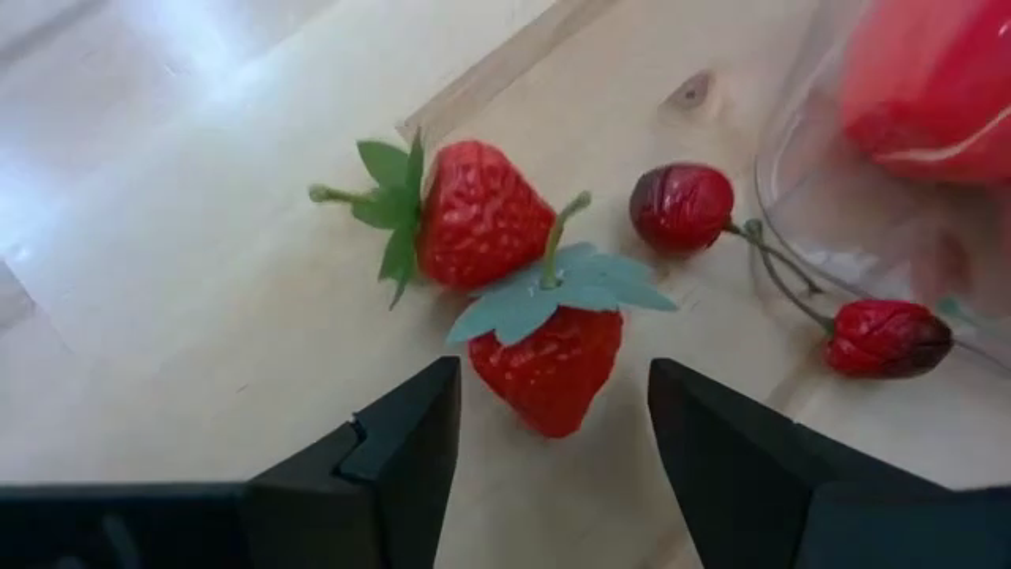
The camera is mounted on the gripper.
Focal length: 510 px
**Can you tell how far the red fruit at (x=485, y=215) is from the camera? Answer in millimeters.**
105 mm

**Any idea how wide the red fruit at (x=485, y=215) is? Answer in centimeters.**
2.7 cm

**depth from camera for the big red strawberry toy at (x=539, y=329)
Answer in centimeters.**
10.3 cm

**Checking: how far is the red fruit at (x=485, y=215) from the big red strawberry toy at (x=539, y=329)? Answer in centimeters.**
2.6 cm

